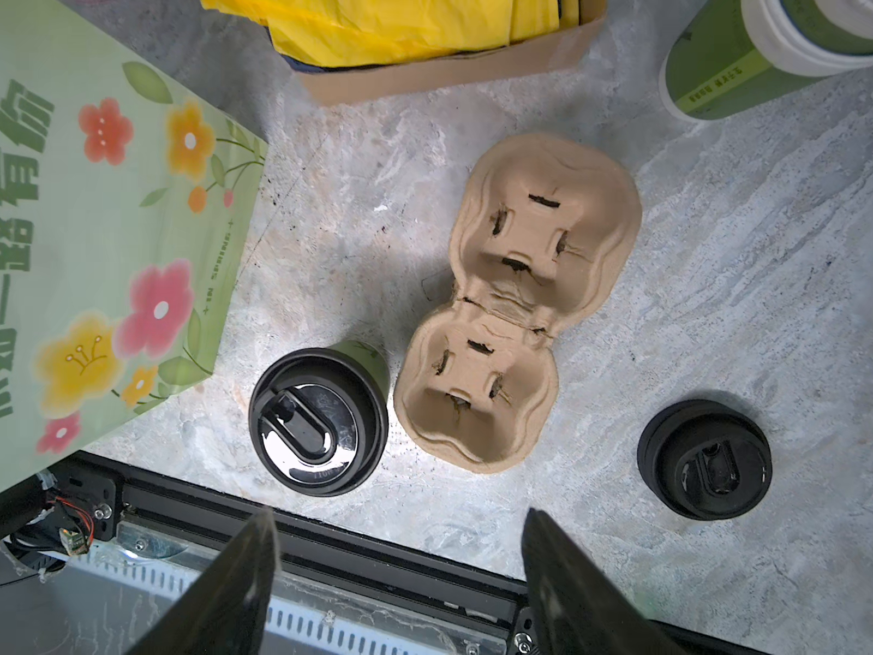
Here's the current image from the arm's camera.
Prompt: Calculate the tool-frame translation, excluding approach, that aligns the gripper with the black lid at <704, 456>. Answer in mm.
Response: Go 237 mm to the right and 125 mm down.

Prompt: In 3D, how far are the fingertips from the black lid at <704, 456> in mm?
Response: About 305 mm from the black lid at <704, 456>.

